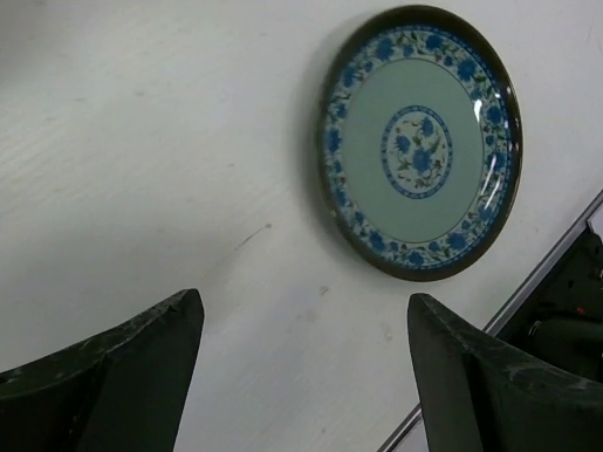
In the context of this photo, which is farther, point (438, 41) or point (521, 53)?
point (521, 53)

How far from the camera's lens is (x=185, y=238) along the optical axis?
0.21 meters

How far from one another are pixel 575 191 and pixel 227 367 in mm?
292

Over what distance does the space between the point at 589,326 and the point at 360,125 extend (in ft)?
0.67

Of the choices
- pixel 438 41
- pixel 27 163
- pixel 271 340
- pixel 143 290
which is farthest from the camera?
pixel 438 41

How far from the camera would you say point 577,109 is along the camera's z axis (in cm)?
34.1

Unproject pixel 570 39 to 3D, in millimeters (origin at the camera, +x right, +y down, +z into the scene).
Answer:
(197, -136, 333)

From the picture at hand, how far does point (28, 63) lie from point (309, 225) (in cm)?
13.9

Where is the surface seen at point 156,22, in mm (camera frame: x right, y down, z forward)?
(-62, -87, 203)

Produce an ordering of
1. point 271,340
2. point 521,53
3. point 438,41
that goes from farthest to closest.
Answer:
point 521,53 → point 438,41 → point 271,340

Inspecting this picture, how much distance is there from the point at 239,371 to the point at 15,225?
11.8 cm

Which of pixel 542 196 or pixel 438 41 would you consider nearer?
pixel 438 41

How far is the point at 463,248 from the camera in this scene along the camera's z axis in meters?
0.28

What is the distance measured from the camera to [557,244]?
1.122 feet

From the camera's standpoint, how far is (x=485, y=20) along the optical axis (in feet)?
0.96

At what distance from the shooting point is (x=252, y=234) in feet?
0.75

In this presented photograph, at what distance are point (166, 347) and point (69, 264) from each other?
0.317 ft

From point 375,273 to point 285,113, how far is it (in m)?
0.10

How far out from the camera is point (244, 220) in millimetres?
225

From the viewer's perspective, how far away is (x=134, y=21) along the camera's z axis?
0.20m

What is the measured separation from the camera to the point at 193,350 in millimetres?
143

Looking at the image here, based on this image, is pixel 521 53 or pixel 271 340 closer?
pixel 271 340

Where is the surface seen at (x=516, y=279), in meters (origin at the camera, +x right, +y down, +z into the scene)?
(0.154, 0.038, 0.320)
